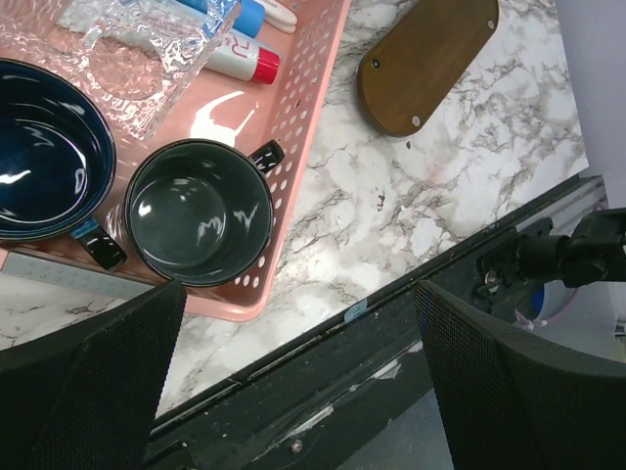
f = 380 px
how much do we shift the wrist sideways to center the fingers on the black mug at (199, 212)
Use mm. Left: 87 mm
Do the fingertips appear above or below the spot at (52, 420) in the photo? Above
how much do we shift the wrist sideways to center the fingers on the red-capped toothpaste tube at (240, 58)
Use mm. Left: 55 mm
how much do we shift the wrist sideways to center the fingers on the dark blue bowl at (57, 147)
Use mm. Left: 167 mm
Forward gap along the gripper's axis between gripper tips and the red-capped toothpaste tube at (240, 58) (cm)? Around 23.1 cm
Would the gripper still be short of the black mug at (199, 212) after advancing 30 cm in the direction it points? No
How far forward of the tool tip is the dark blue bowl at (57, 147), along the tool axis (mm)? Around 130 mm
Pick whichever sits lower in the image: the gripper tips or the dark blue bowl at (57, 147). The gripper tips
